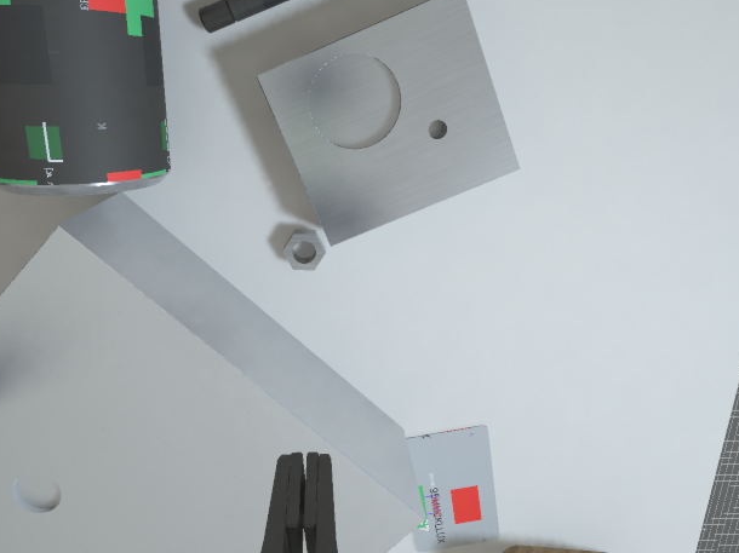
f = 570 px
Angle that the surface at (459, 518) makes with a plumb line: 90 degrees
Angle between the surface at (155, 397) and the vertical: 90 degrees
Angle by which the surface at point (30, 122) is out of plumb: 87 degrees
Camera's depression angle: 71 degrees
